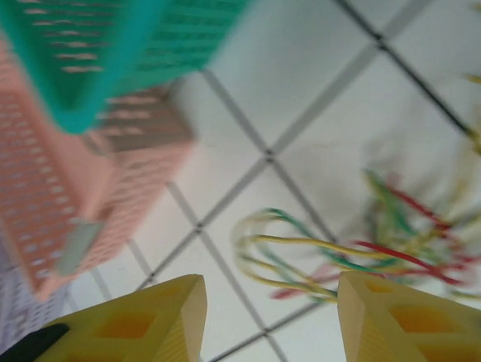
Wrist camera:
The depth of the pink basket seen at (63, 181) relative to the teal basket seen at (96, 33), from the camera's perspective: farther.
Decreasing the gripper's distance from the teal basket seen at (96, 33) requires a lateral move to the left.
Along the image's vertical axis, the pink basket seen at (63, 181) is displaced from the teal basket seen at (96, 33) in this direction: down.
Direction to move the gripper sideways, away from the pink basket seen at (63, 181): right.
